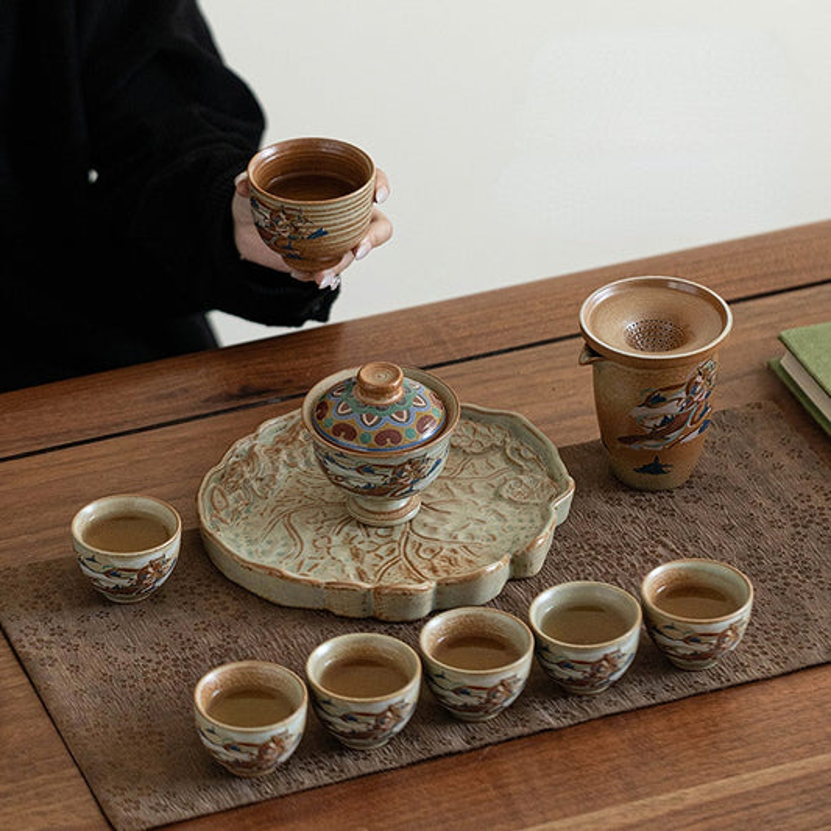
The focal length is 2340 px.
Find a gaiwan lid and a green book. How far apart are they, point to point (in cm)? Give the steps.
Gaiwan lid: pixel (379, 410), depth ≈ 139.7 cm
Green book: pixel (808, 368), depth ≈ 156.0 cm
Offset in the image plane ≈ 28.5 cm
Depth offset = 156.0 - 139.7 = 16.3 cm
Straight-line distance = sqrt(offset in the image plane^2 + depth offset^2) = sqrt(28.5^2 + 16.3^2) = 32.8 cm
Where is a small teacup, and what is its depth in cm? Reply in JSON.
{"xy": [312, 200], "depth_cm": 148.3}
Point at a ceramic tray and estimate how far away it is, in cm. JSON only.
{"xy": [392, 562], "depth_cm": 142.6}
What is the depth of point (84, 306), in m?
1.853
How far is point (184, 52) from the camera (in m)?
1.772
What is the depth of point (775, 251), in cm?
173.8
